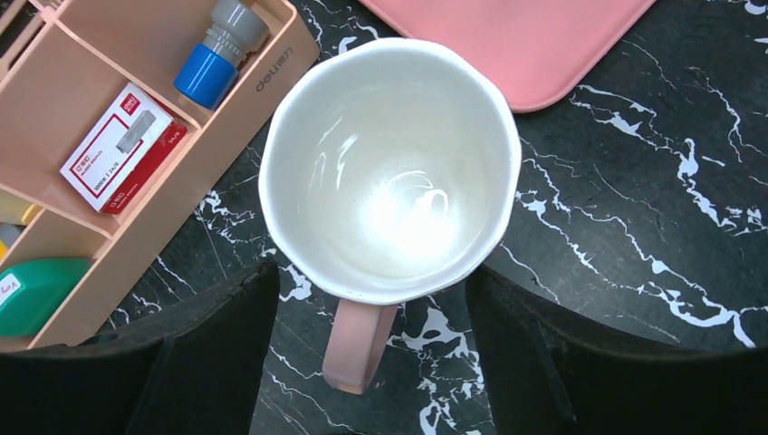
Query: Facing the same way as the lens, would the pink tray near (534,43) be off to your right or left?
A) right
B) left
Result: A
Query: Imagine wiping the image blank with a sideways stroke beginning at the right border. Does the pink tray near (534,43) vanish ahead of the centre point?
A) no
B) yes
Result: B
